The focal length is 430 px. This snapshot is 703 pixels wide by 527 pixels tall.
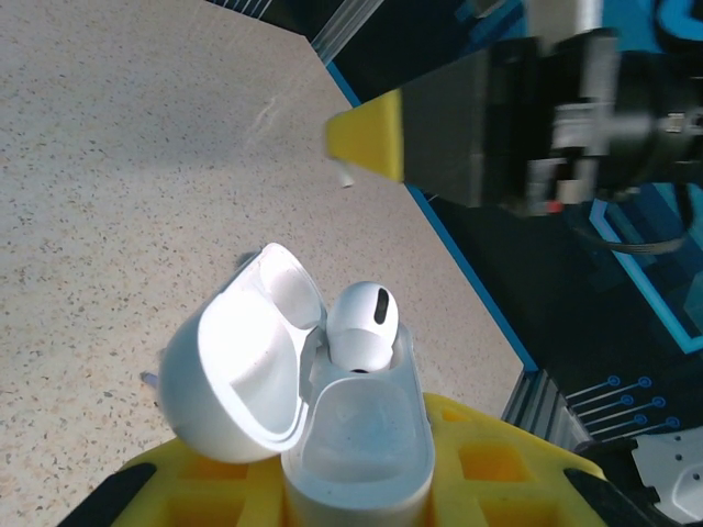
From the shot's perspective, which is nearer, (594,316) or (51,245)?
(51,245)

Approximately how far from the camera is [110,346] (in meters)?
0.27

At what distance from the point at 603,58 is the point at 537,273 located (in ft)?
2.09

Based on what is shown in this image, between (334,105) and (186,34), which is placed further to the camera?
(334,105)

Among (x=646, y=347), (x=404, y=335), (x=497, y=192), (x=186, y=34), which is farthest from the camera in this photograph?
(x=646, y=347)

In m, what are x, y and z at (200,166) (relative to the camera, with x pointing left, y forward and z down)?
(0.148, 0.417, -0.095)

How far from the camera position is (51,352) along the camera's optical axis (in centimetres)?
24.9

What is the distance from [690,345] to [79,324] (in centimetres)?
77.9

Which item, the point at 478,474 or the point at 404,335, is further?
the point at 404,335

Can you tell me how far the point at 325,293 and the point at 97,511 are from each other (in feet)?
1.29

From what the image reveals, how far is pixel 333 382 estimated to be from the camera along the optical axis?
7.6 cm

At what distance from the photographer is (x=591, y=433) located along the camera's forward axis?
73.8cm

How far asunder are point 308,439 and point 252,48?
2.181 ft

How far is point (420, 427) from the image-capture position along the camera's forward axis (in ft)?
0.21

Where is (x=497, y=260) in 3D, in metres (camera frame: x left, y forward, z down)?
(-0.260, 0.762, -0.004)

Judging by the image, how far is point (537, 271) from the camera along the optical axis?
2.391 ft

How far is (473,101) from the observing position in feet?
0.53

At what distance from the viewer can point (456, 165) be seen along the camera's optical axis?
168mm

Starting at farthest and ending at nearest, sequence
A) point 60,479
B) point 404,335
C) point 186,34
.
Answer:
point 186,34 → point 60,479 → point 404,335

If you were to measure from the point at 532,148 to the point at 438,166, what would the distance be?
0.04 m

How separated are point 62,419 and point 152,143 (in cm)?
25.0

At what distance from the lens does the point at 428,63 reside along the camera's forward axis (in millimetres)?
750

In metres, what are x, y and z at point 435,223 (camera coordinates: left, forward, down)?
(-0.152, 0.776, -0.072)
